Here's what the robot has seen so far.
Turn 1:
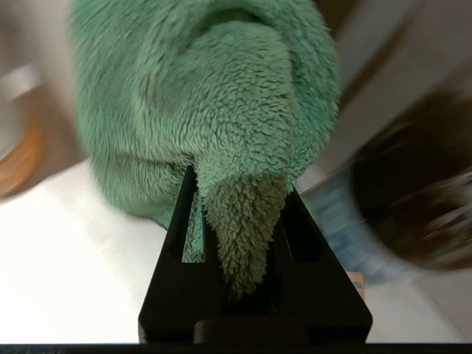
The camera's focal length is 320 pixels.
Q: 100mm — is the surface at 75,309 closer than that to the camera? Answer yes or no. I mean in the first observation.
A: No
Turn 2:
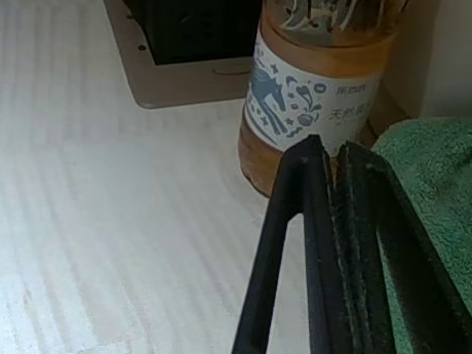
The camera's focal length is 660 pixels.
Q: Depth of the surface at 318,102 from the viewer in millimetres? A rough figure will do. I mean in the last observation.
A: 315
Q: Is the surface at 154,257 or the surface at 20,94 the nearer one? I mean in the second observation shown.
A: surface at 154,257
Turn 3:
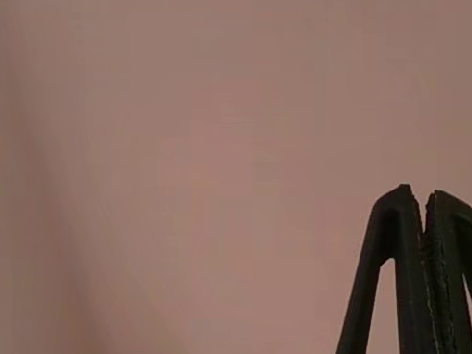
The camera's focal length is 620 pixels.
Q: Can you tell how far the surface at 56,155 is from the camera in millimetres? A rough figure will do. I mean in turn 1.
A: 204
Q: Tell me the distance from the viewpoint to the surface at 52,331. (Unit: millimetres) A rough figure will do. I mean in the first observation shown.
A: 166
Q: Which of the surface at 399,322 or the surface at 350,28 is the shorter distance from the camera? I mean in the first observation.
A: surface at 350,28
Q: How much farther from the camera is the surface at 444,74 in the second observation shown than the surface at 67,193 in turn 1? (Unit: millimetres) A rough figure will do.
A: 120
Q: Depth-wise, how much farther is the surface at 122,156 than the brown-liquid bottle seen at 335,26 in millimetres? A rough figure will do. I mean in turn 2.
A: 83
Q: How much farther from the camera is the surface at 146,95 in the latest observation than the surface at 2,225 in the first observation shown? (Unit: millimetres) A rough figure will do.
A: 355
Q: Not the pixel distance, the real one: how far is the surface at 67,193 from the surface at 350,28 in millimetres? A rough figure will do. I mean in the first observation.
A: 189
